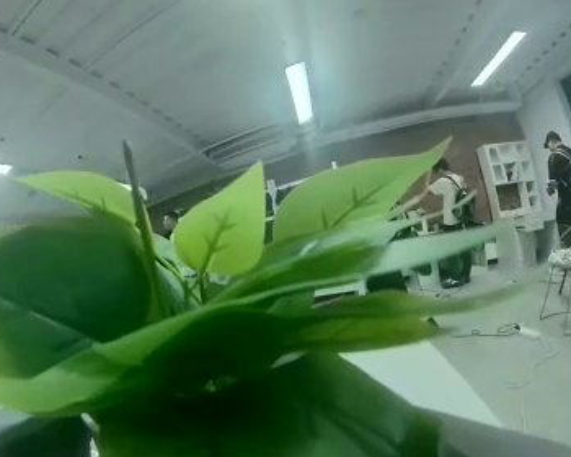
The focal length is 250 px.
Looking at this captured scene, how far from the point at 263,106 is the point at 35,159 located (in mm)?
3137

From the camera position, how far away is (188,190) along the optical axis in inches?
178.11

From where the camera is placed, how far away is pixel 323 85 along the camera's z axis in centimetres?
312.1

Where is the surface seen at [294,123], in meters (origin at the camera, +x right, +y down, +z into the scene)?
(0.187, -1.645, 3.935)

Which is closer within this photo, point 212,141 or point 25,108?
point 25,108

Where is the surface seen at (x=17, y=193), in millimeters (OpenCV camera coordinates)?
(-3943, -798, 2372)

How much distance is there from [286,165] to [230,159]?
36.68 inches

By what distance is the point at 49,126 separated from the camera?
1871 mm

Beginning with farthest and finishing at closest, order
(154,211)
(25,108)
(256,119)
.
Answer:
(154,211) → (256,119) → (25,108)

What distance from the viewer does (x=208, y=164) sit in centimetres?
428.0

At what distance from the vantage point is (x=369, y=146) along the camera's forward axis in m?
4.096

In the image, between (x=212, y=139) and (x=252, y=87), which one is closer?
(x=252, y=87)

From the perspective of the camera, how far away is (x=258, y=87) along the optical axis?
2.872m

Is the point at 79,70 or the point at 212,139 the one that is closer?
the point at 79,70

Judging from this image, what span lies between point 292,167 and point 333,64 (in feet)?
5.876

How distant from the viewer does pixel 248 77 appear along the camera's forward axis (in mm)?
2634

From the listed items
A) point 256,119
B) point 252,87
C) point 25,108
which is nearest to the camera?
point 25,108

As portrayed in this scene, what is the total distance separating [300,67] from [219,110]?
4.315ft

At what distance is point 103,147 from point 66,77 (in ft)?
5.220

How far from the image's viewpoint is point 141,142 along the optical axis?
305.0cm

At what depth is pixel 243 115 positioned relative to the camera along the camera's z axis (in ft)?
11.039

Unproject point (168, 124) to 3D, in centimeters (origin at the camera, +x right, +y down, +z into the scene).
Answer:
(-138.5, -137.5, 284.9)

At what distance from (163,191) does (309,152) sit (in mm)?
2847
